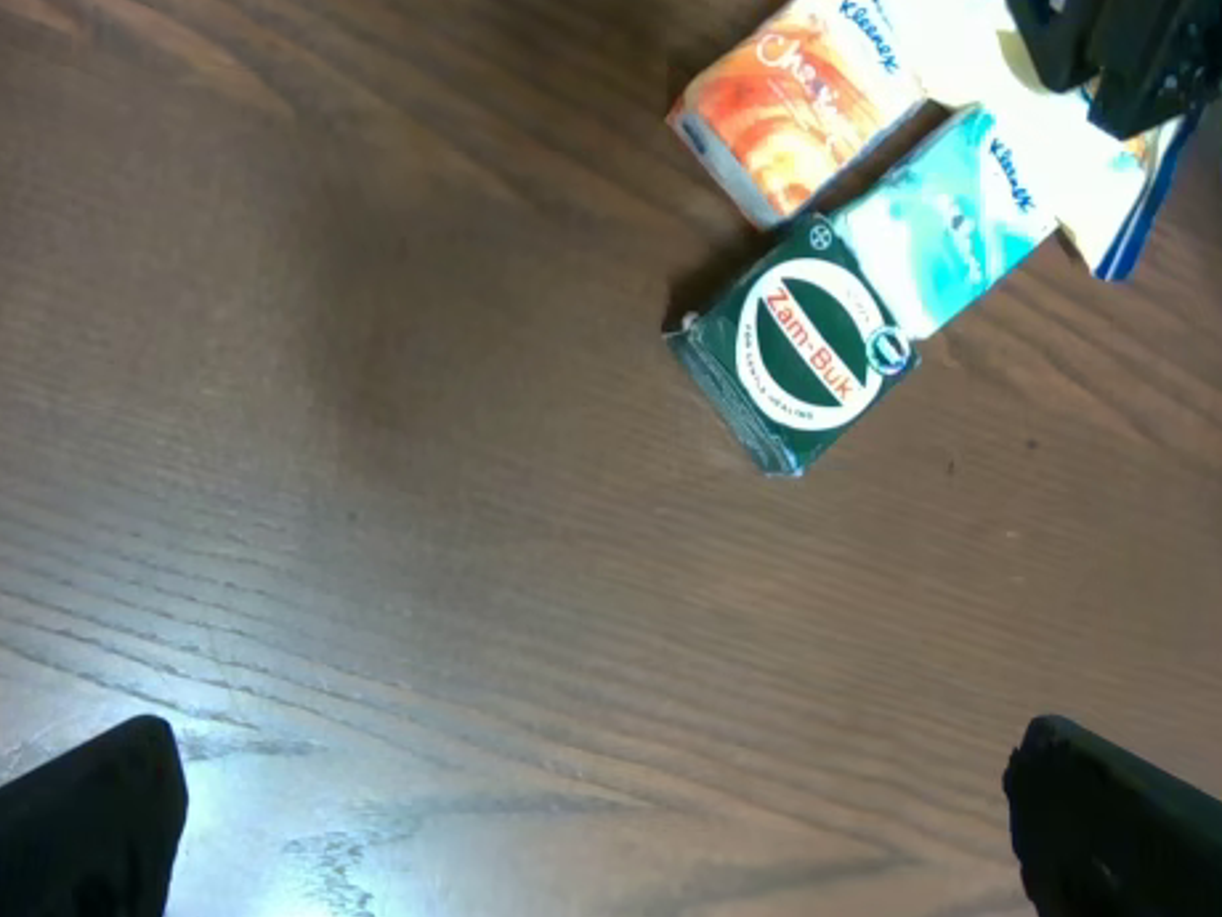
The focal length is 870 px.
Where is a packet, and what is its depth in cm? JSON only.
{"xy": [785, 112], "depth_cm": 27.5}
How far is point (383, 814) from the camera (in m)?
0.271
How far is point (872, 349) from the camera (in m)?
0.287
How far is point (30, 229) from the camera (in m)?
0.242
